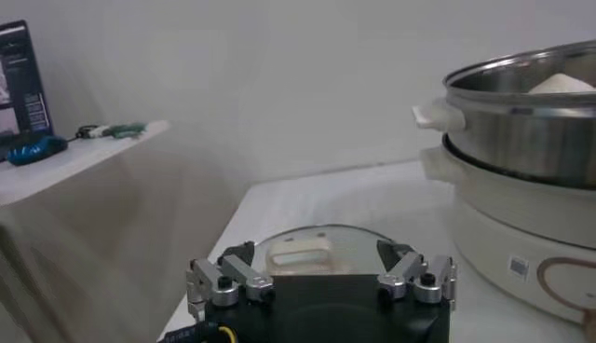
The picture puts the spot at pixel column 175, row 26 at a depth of 652 millimetres.
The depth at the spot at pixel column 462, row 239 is 370 millimetres.
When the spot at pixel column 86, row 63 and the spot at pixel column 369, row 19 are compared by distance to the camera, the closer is the spot at pixel column 369, row 19.
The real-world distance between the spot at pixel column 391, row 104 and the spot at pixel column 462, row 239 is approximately 374 millimetres.
